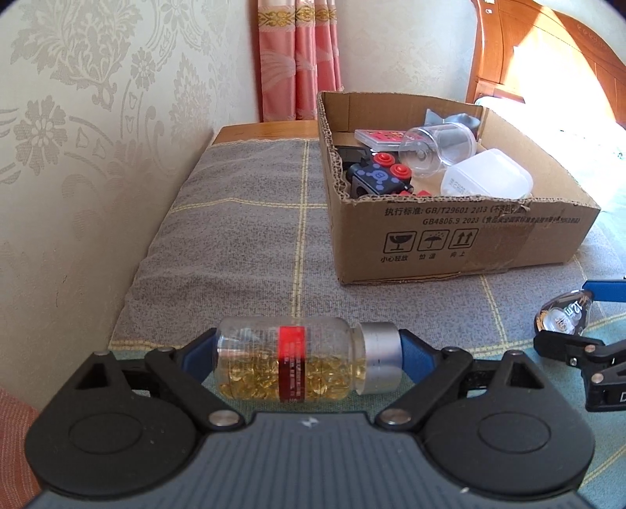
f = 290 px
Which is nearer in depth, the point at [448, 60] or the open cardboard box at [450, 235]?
The open cardboard box at [450, 235], I think.

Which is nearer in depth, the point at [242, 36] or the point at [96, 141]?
The point at [96, 141], I think.

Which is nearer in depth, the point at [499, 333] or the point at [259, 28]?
The point at [499, 333], I think.

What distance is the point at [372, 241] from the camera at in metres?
It's 0.18 m away.

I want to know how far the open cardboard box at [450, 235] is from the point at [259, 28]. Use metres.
It's about 0.78 m.

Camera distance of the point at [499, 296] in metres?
That's 0.20 m.

